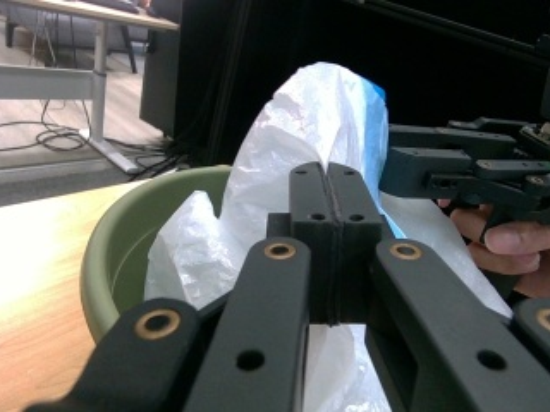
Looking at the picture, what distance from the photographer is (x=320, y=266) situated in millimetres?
86

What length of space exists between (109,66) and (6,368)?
3.620 metres

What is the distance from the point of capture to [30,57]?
9.796 feet

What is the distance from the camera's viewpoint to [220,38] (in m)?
1.683

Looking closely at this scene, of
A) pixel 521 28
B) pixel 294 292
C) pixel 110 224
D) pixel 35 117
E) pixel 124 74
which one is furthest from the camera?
pixel 124 74

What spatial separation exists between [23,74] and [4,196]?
1.791 feet

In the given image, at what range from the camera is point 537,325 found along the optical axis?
0.055 meters

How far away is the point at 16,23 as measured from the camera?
2980 mm

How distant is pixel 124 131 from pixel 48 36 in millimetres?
950

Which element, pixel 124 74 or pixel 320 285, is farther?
pixel 124 74

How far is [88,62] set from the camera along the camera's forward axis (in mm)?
3280

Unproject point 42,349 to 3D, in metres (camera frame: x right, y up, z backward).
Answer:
(-0.202, -0.125, -0.336)

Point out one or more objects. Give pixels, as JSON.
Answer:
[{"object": "green bowl", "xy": [112, 258]}]

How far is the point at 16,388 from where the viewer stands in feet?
0.994

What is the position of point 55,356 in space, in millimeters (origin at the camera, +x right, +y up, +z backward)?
(-189, -130, -333)

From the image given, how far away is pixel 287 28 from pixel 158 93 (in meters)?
0.801

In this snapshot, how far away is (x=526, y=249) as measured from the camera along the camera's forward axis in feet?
0.636

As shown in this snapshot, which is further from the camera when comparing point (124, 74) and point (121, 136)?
point (124, 74)
